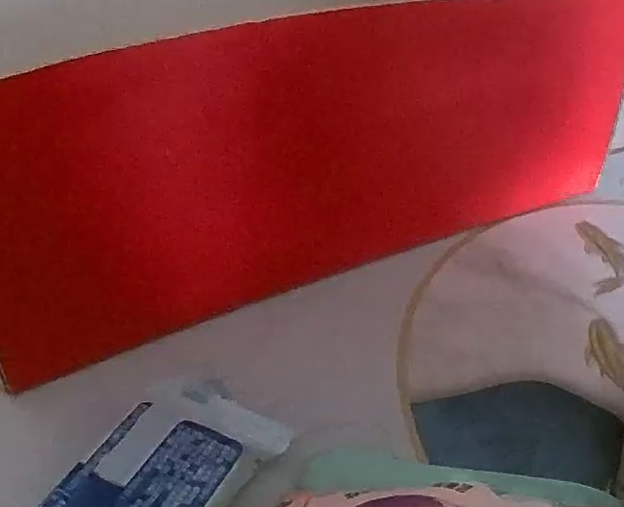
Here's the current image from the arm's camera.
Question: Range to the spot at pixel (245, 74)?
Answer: 8.1in

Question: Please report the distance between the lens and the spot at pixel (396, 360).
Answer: 9.6in

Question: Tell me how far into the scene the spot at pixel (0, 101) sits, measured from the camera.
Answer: 6.8in

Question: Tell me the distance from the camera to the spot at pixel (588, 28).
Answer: 10.4in

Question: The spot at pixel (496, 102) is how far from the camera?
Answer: 10.5in

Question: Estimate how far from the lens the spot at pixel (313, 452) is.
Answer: 8.3in

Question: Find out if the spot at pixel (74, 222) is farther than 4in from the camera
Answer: yes

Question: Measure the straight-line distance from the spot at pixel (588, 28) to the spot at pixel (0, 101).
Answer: 8.5in

